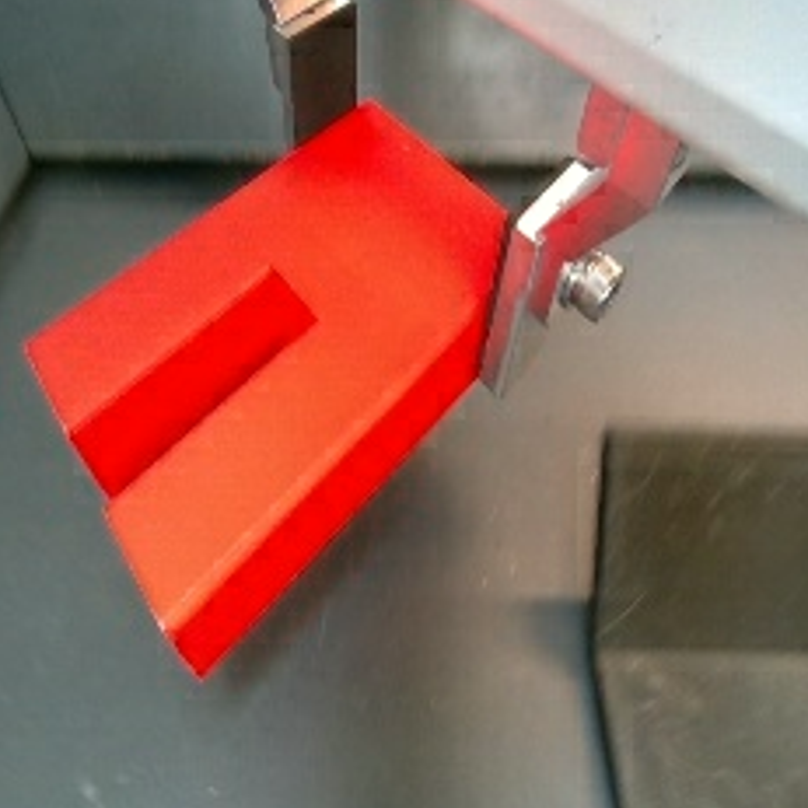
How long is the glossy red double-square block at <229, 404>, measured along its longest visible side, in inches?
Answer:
About 4.2 in.
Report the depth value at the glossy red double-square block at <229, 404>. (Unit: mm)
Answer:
About 117 mm.
